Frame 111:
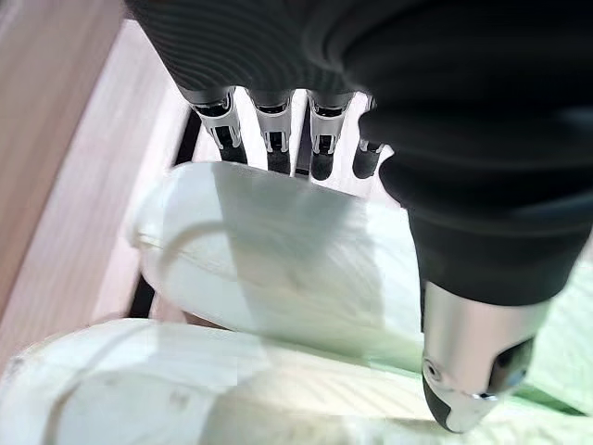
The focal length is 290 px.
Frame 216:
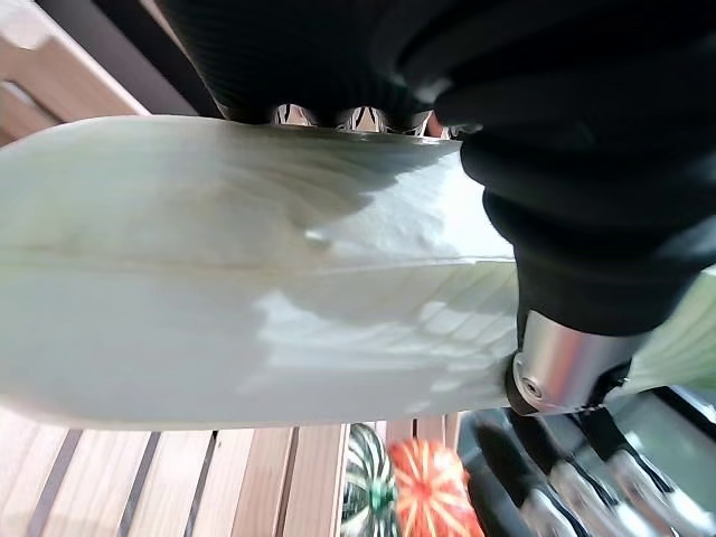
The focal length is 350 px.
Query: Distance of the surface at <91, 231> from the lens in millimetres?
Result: 77 mm
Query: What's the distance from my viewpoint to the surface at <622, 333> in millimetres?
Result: 75 mm
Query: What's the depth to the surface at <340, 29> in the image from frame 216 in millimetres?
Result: 60 mm
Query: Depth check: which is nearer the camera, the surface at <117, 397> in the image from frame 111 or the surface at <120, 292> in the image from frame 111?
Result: the surface at <117, 397> in the image from frame 111
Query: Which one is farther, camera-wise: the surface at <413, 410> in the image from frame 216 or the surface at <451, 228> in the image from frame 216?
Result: the surface at <413, 410> in the image from frame 216
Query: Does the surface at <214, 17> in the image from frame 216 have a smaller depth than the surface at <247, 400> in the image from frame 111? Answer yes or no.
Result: yes
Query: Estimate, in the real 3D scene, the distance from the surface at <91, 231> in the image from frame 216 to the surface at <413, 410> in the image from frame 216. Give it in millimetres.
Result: 99 mm
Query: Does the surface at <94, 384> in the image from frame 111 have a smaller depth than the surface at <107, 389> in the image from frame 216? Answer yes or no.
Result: no
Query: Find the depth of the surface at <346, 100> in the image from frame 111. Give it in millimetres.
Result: 127 mm
